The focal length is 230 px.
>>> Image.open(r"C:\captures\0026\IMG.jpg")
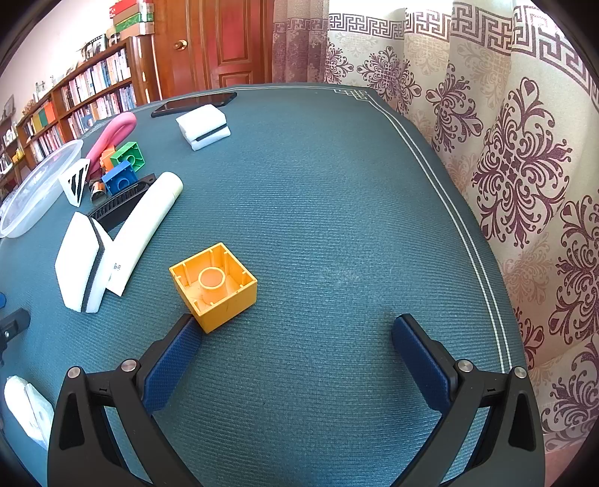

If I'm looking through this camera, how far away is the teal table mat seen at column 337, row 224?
~15.0 cm
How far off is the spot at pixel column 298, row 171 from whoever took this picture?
~18.8 cm
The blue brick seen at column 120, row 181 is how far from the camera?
~15.8 cm
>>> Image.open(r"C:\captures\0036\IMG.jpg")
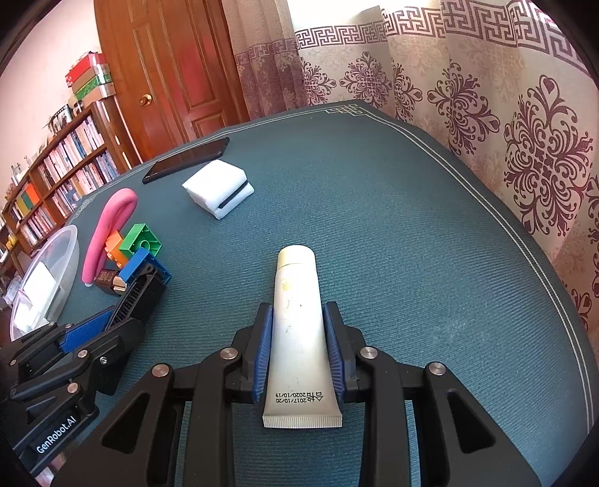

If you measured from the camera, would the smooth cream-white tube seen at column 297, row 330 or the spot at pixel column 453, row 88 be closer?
the smooth cream-white tube seen at column 297, row 330
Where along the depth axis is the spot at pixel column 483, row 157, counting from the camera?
~17.7 cm
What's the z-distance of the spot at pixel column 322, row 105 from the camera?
~42.3 cm
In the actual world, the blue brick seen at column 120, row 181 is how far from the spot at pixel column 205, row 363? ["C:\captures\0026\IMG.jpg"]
~17.7 cm
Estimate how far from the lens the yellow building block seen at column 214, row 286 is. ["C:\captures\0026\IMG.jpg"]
~9.6 cm
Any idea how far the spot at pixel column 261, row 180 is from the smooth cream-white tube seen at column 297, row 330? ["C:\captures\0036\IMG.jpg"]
~18.2 cm
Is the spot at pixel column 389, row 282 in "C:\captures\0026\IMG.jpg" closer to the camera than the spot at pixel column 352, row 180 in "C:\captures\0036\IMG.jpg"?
yes
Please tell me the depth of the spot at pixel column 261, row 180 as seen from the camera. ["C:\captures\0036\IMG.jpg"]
~23.9 cm
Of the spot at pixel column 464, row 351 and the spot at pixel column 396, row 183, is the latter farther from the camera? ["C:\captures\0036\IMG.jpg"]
yes
